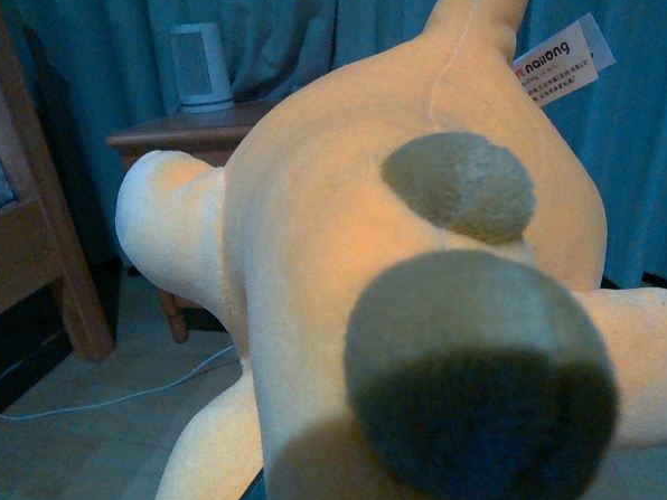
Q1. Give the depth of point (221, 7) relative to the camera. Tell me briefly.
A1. The distance between the lens and point (221, 7) is 0.980 m.

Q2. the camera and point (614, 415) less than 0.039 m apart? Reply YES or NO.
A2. NO.

